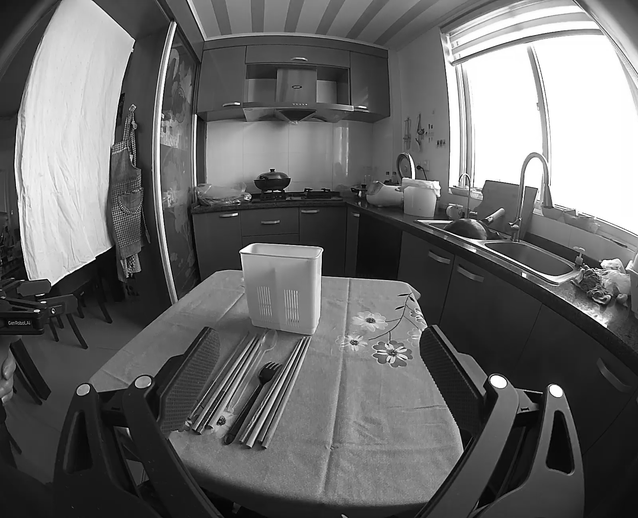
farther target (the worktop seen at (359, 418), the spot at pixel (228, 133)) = The spot at pixel (228, 133).
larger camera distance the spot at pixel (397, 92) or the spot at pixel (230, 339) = The spot at pixel (397, 92).
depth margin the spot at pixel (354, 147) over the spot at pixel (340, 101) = 1 ft.
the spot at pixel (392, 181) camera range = 7 ft.
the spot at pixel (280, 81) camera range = 6 ft.
